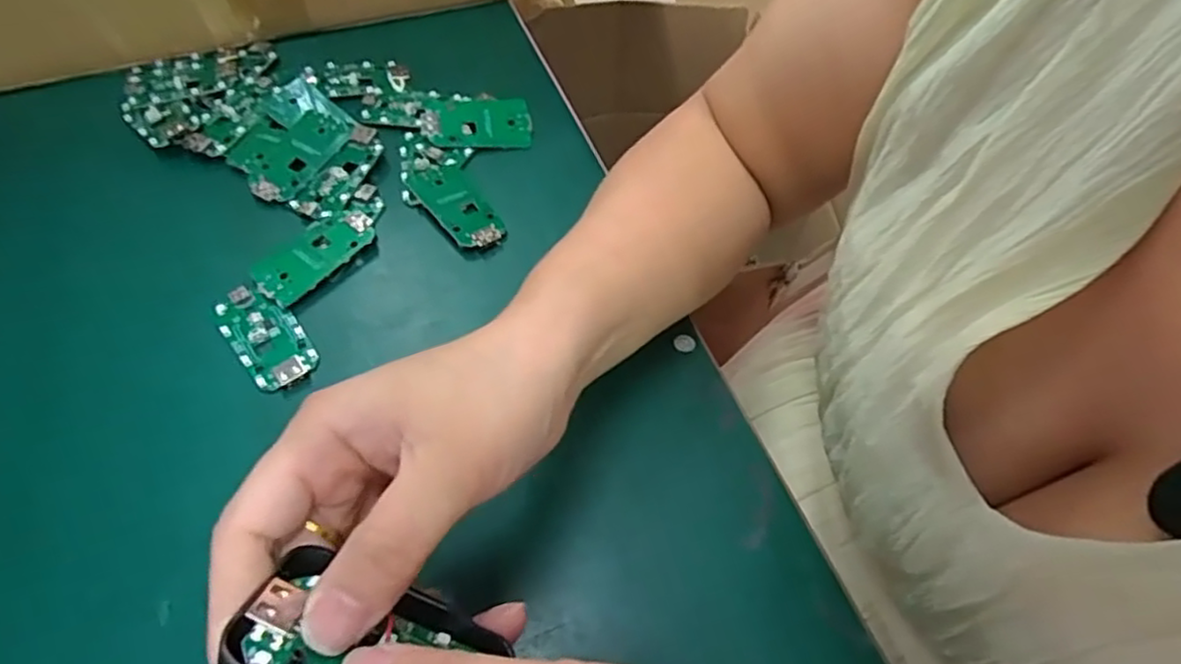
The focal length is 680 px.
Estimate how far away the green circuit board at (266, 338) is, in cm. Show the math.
Endpoints: (234, 288), (296, 382)
Actual size ≈ 5.4 cm
Apparent size = sqrt((296 - 234)^2 + (382 - 288)^2) = 113 px
Depth = focal length * actual size / apparent size = 680 * 5.4 / 113 = 32.5 cm
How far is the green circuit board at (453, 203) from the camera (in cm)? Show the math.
Endpoints: (411, 169), (495, 244)
Actual size ≈ 6.2 cm
Apparent size = sqrt((495 - 411)^2 + (244 - 169)^2) = 113 px
Depth = focal length * actual size / apparent size = 680 * 6.2 / 113 = 37.3 cm
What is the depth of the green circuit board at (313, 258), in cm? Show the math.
Endpoints: (261, 294), (369, 216)
Actual size ≈ 6.8 cm
Apparent size = sqrt((369 - 261)^2 + (294 - 216)^2) = 133 px
Depth = focal length * actual size / apparent size = 680 * 6.8 / 133 = 34.8 cm
